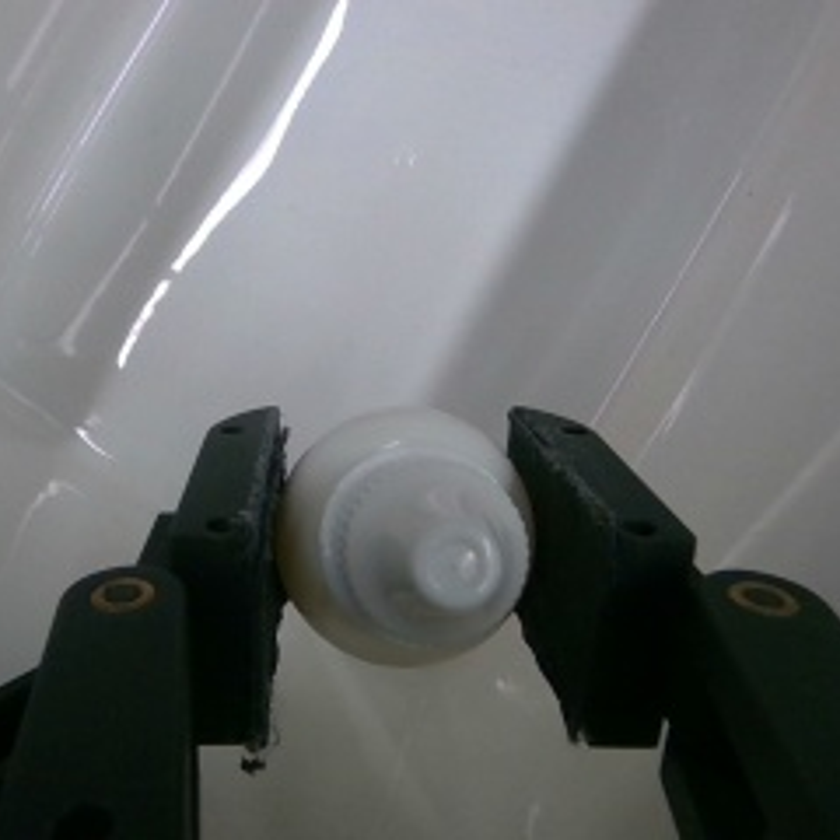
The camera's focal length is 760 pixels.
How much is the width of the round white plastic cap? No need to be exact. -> 3 centimeters.
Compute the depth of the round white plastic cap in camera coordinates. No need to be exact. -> 8 centimeters.
